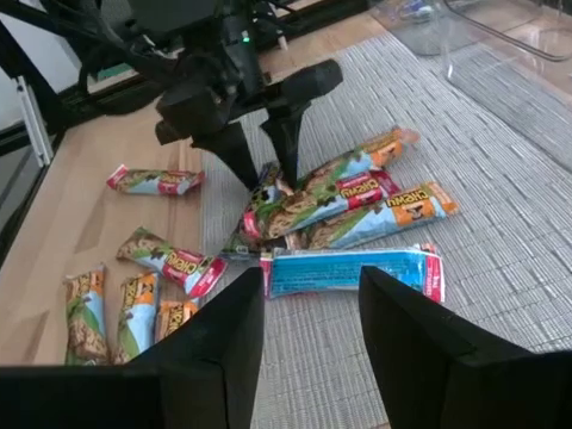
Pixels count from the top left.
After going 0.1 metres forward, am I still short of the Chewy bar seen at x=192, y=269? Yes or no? Yes
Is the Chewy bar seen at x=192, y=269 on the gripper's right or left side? Left
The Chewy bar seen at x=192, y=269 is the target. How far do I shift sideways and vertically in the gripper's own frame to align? 0.081 metres to the left, 0.101 metres down
